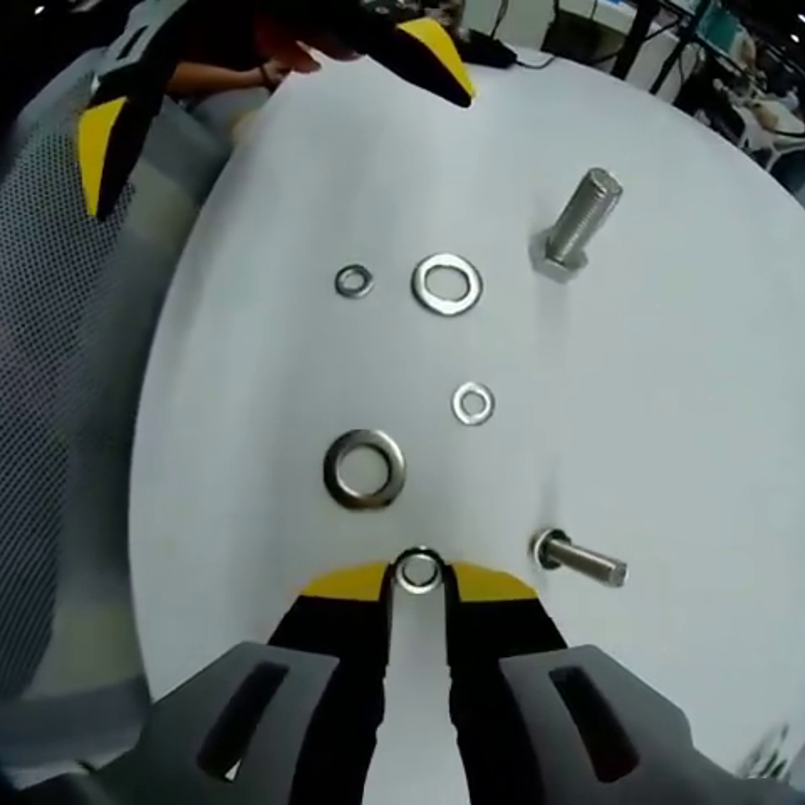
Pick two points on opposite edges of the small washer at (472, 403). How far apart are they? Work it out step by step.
Actual size ≈ 1.9 cm
Opposite edges: (457, 389), (487, 418)
Size in the image = √((487 − 457)² + (418 − 389)²) = 42 px
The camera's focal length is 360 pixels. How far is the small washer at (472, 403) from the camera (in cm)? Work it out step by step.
Depth = focal length × actual size / size in the image = 360 × 1.9 / 42 = 16.3 cm
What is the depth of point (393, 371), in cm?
16.0
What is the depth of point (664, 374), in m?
0.16
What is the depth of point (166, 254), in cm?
17.6
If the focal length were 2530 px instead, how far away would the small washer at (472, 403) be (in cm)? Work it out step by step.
Depth = focal length × actual size / size in the image = 2530 × 1.9 / 42 = 114.5 cm
